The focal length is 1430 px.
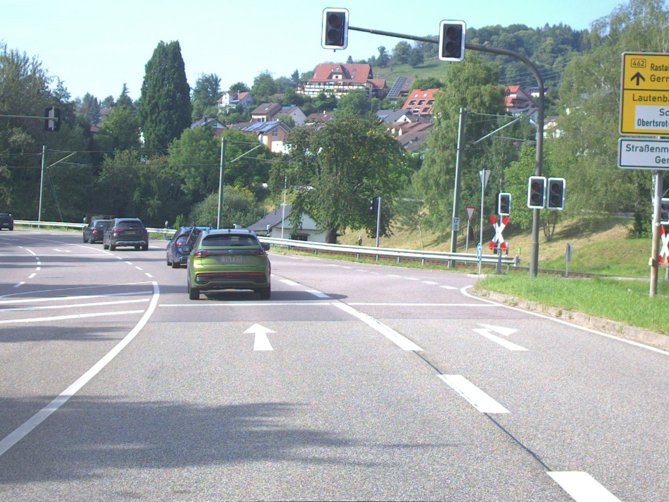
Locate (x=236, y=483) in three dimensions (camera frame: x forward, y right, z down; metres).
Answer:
(8.49, -0.58, 1.37)

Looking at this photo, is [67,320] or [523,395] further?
[67,320]

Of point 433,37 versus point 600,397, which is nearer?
point 600,397

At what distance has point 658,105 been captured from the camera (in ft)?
85.6

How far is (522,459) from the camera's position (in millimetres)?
9493

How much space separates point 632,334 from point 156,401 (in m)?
10.1

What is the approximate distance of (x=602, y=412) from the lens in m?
11.9

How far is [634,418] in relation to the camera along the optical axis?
37.8 ft

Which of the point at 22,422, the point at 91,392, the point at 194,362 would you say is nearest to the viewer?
the point at 22,422

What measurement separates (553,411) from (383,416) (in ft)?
4.95

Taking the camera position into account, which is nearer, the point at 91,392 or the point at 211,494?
the point at 211,494

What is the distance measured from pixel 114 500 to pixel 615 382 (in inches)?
299

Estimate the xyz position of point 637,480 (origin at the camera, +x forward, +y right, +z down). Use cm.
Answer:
(871, 184, 138)

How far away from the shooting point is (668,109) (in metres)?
26.1

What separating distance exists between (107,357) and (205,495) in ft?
28.4

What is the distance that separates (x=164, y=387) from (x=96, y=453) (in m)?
4.05

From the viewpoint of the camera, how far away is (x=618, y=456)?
9.58m

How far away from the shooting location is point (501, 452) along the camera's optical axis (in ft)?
31.8

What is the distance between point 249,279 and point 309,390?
620 inches

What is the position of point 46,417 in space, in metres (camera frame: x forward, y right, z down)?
(11.34, -2.28, 1.31)

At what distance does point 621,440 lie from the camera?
34.2 feet

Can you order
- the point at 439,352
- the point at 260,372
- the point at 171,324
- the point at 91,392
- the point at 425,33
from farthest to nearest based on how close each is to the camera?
the point at 425,33 > the point at 171,324 > the point at 439,352 > the point at 260,372 > the point at 91,392

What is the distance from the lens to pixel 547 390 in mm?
13520
